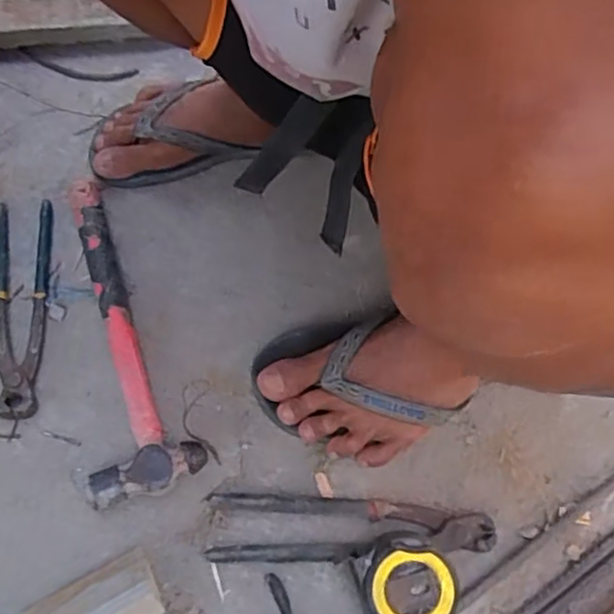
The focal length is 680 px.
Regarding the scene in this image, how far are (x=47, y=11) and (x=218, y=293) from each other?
1.255ft

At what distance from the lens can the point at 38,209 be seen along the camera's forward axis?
0.66 meters

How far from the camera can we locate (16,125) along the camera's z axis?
0.70 m

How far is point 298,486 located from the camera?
1.861 ft

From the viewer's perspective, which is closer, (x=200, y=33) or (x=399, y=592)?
(x=200, y=33)

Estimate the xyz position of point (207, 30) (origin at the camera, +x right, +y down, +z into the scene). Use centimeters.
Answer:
(-6.4, -17.7, 43.2)

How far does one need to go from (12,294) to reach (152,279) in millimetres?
128

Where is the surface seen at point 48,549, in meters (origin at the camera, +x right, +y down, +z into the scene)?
(-0.201, 0.188, 0.518)

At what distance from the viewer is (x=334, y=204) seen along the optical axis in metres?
0.53

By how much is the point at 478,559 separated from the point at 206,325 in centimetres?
29.9

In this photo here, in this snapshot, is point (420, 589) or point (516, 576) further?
point (516, 576)

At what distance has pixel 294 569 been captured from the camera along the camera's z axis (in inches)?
20.83

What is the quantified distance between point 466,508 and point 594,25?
0.47 meters

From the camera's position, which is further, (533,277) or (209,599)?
(209,599)

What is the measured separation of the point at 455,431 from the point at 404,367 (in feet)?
0.28

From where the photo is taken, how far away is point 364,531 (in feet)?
1.80

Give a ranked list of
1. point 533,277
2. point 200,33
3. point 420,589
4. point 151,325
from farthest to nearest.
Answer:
point 151,325
point 420,589
point 200,33
point 533,277

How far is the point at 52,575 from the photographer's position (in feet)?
1.67

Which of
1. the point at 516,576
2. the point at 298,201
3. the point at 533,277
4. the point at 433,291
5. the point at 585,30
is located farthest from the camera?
the point at 298,201

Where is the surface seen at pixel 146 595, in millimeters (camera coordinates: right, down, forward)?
(-110, 197, 462)

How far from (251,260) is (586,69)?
1.698ft

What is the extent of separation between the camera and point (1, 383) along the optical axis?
57.0cm

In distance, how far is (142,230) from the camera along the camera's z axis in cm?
66.0
